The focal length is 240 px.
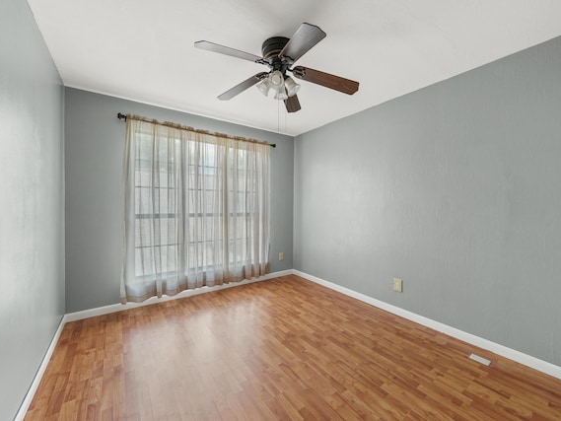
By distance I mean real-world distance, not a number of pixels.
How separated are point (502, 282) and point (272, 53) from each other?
8.66 feet

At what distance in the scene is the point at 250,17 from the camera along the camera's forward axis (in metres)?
1.63

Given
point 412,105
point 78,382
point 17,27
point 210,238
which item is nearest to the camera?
point 17,27

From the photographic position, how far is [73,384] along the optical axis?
5.61ft

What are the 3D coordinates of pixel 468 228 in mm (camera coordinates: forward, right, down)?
(2206, 1755, 166)

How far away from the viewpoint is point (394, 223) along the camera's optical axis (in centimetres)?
281

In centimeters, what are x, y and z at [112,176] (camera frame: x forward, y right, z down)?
(283, -194, -39)

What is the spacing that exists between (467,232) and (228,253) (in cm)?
290

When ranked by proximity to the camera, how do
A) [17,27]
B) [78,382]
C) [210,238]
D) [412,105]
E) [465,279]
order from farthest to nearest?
[210,238]
[412,105]
[465,279]
[78,382]
[17,27]

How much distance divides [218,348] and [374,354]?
1351 millimetres

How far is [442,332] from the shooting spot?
7.76ft

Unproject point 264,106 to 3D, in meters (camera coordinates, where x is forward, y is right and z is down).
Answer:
(3.08, -0.20, -1.32)

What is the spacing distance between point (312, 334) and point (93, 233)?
2.61 metres

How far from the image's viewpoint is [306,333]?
7.78 feet

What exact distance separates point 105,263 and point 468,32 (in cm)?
401

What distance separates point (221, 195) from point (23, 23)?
7.67 ft

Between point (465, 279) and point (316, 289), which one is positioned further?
point (316, 289)

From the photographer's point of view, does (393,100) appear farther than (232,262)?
No

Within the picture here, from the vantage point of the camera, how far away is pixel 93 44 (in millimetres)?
1949

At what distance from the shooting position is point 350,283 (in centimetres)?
334

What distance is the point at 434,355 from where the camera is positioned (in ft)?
6.62

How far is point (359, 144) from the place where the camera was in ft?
10.6

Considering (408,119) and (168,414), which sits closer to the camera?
(168,414)
